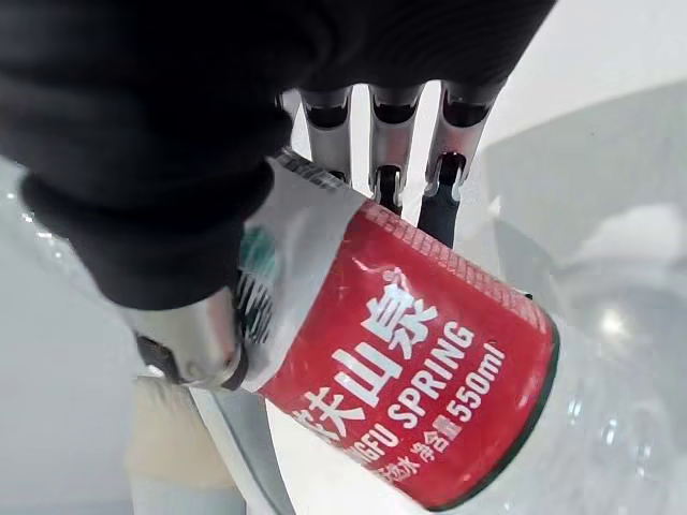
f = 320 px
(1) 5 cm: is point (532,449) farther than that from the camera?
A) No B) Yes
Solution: B
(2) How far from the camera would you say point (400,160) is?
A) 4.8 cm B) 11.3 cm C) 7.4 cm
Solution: B
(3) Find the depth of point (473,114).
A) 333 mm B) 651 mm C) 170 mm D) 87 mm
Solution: D
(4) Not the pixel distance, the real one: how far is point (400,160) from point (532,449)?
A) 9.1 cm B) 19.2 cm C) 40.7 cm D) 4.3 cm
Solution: A
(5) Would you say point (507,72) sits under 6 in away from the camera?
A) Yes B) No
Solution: A
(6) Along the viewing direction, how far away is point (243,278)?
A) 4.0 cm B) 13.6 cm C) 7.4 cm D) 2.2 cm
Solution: C
